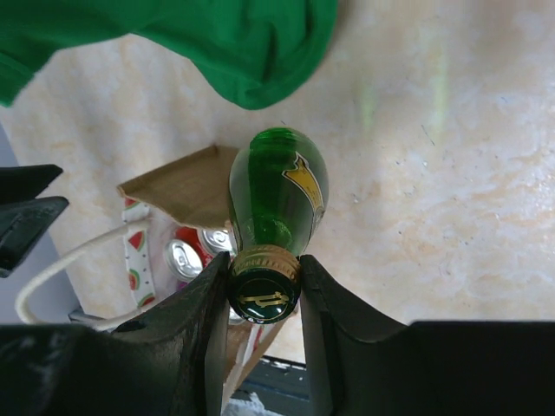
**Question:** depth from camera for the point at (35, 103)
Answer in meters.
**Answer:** 0.566m.

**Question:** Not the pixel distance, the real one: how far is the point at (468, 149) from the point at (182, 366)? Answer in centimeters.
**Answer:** 33.0cm.

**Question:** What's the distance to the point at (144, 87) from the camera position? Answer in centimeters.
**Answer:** 45.2cm.

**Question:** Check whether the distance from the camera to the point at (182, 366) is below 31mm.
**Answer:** No.

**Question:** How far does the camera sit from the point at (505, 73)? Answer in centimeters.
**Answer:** 28.2cm.

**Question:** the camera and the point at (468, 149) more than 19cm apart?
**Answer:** Yes.

